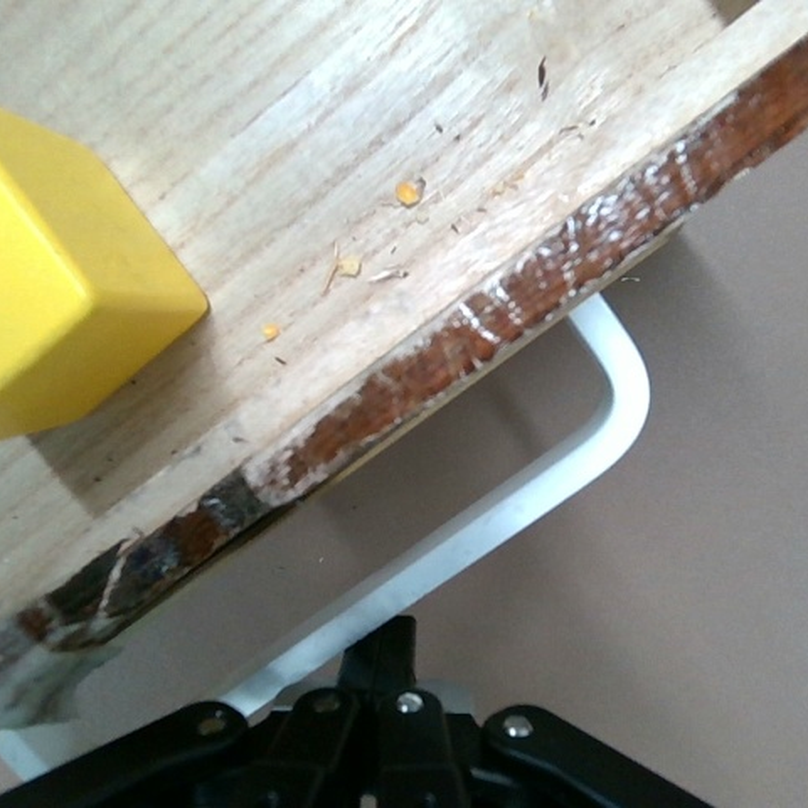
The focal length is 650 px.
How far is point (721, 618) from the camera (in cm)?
26.3
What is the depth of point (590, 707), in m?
0.27
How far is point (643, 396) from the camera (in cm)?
12.7
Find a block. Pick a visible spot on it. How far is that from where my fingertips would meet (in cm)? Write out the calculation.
Where the fingertips would meet: at (380, 658), depth ≈ 16.4 cm
Block: at (32, 290), depth ≈ 11.3 cm
Forward = object depth - fingertip depth = 11.3 - 16.4 = -5.1 cm
Right of the fingertips ≈ -5.7 cm
Down from the fingertips ≈ -8.3 cm
Straight-line distance = √(forward² + right² + down²) = √((-5.1)² + (-5.7)² + (-8.3)²) = 11.3 cm
